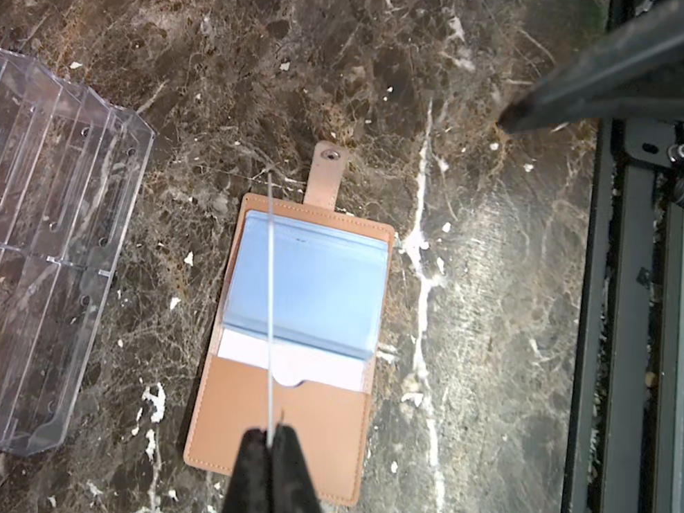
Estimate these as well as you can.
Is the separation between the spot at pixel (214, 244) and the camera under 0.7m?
Yes
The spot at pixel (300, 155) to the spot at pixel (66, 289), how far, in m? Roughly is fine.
0.18m
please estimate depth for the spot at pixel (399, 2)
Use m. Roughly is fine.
0.35m
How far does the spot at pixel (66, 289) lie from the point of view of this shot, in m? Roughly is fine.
0.29m
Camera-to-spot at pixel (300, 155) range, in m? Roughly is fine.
0.33m
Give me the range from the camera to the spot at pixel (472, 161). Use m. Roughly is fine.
0.34m
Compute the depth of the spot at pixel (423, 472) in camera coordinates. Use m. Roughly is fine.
0.31m
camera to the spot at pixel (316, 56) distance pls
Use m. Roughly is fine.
0.34m
